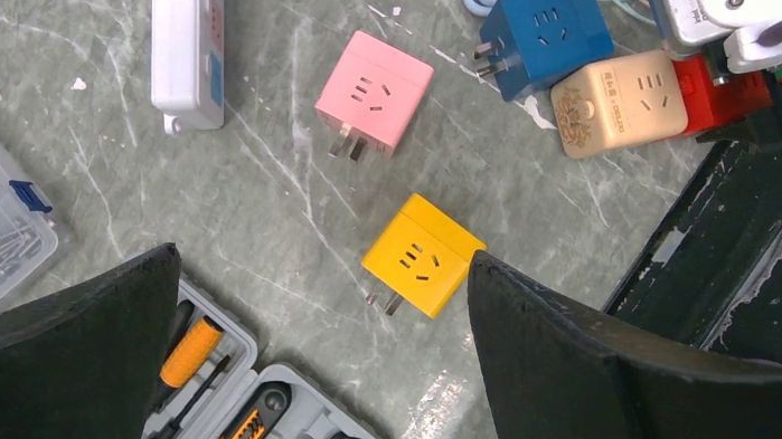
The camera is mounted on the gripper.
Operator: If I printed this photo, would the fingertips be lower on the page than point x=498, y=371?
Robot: no
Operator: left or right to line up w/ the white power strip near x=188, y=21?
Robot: left
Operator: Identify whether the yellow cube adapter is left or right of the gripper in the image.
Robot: right
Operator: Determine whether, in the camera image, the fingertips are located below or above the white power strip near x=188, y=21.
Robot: below
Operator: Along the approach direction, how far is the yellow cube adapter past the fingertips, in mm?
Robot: 88mm
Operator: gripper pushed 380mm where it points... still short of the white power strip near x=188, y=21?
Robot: no
